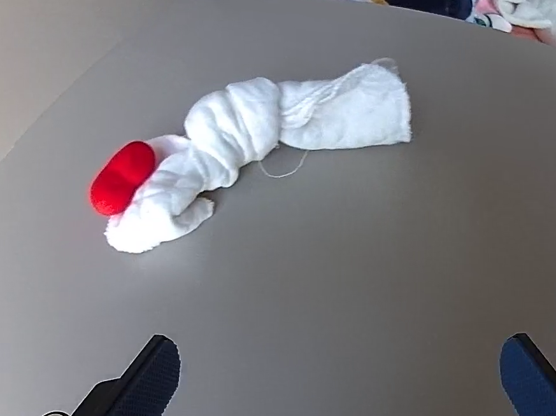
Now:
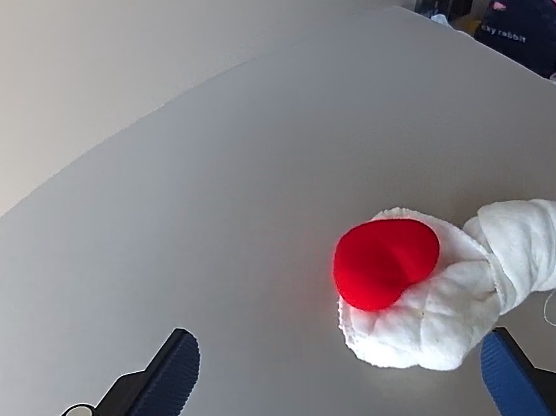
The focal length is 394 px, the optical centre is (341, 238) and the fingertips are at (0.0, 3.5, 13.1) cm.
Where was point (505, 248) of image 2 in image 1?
[195, 131]
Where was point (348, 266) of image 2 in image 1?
[95, 190]
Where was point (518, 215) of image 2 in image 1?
[201, 104]
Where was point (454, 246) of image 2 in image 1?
[163, 147]
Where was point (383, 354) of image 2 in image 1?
[128, 240]
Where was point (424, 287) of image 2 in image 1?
[145, 183]
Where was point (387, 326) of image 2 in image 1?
[124, 218]
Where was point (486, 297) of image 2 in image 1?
[188, 172]
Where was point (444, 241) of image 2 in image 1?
[157, 146]
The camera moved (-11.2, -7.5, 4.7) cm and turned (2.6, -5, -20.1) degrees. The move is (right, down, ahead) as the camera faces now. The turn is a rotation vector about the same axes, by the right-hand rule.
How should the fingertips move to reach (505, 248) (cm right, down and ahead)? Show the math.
Same point in image 1: (195, 131)
Lens distortion: too large to triangulate
Estimated depth ≈ 16.3 cm
Right of the camera ≈ 7.2 cm
Down from the camera ≈ 0.4 cm
From the fingertips = (right, down, depth) − fingertips = (7.2, 0.4, 16.3) − (0.0, 3.5, 13.1) = (7.2, -3.1, 3.2) cm
Would the fingertips close on that exact spot? no
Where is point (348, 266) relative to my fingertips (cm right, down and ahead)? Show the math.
Same point in image 1: (95, 190)
Lens distortion: too large to triangulate
Estimated depth ≈ 15.9 cm
Right of the camera = (x − centre x) × depth / focal length = (348 − 341) × 15.9 / 394 = 0.3 cm
Down from the camera = (y − centre y) × depth / focal length = (266 − 238) × 15.9 / 394 = 1.1 cm
From the fingertips = (right, down, depth) − fingertips = (0.3, 1.1, 15.9) − (0.0, 3.5, 13.1) = (0.3, -2.4, 2.8) cm
Would the fingertips close on that exact spot? no
